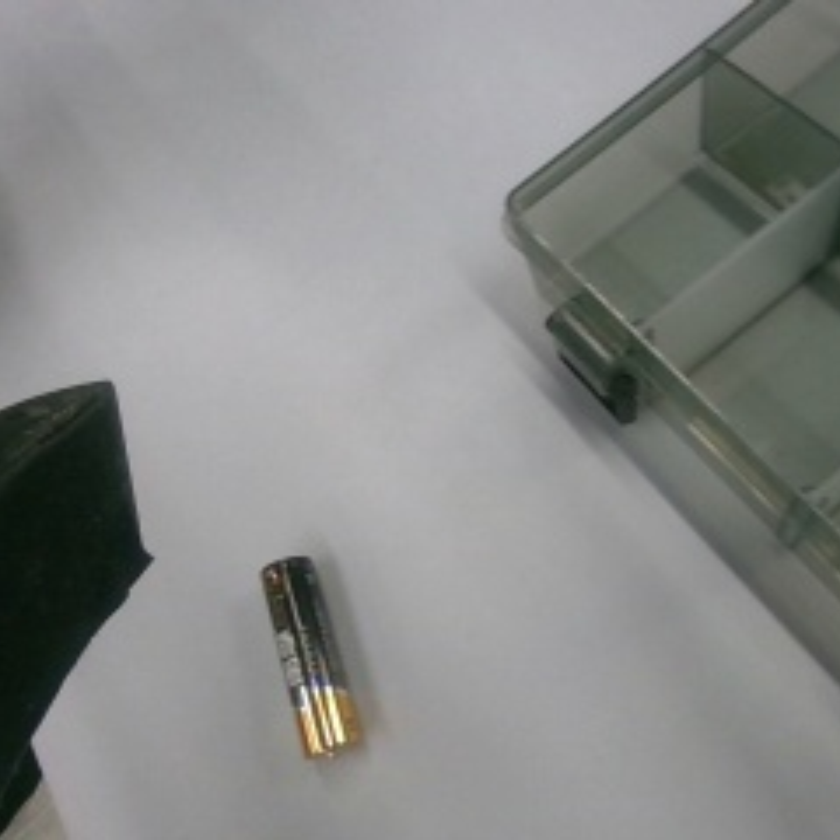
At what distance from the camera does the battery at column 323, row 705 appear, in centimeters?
18.1 cm.

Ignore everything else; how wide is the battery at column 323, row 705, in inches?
0.5 in.

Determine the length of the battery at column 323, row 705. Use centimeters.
4.7 cm.

